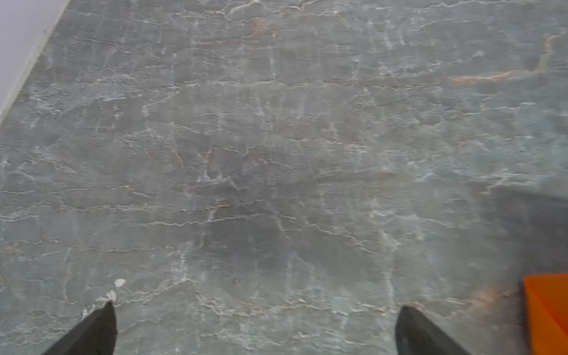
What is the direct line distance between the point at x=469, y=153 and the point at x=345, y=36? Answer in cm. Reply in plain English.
The Euclidean distance from the point at x=469, y=153 to the point at x=345, y=36 measures 14.5 cm.
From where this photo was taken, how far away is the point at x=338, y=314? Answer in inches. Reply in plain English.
Measured from the camera, the point at x=338, y=314 is 8.0 in away.
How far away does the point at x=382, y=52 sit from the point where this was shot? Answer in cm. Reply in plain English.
The range from the camera to the point at x=382, y=52 is 27.8 cm.
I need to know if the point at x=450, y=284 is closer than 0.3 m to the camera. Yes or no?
yes
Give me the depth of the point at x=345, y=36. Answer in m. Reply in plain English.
The point at x=345, y=36 sits 0.283 m from the camera.
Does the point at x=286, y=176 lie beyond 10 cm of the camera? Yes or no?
yes
